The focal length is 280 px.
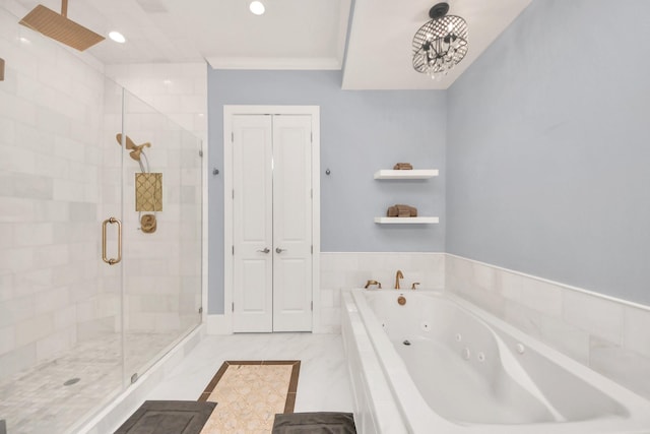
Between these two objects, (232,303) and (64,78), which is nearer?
(64,78)

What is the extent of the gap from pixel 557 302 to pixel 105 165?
113 inches

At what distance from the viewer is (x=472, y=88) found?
2.28 meters

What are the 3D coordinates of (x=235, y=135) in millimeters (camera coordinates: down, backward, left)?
(-801, -2744, 886)

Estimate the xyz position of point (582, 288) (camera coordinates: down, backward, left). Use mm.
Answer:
(334, -1306, -1208)

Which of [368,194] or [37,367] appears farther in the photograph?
[368,194]

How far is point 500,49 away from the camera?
1892mm

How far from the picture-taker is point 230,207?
2738mm

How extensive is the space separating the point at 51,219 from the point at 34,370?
0.88 meters

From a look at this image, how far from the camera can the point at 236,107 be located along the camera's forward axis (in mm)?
2738

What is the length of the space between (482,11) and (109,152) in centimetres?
257

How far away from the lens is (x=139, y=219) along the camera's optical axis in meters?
2.15

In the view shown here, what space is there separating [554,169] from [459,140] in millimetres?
1147

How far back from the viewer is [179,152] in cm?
248

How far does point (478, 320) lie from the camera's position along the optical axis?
1849 mm

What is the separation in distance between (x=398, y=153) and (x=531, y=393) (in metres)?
2.09

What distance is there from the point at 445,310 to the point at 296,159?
6.29 ft

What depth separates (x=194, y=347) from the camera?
97.7 inches

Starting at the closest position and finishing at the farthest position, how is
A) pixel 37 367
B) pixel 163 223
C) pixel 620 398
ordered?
pixel 620 398
pixel 37 367
pixel 163 223

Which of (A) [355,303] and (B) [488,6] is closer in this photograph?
(B) [488,6]

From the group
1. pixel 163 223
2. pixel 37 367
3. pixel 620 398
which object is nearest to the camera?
pixel 620 398

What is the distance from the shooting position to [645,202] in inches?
41.1

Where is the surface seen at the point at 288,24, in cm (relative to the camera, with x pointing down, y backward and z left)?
(-156, -226, 29)
